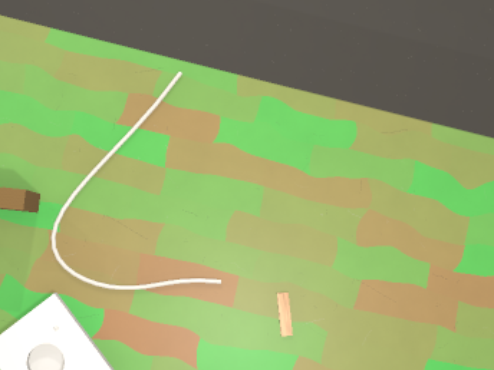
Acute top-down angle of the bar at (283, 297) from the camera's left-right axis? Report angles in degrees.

85

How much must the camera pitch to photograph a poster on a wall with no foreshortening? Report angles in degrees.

83

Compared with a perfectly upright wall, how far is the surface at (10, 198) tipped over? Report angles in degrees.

90

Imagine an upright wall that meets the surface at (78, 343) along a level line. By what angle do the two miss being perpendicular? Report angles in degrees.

1

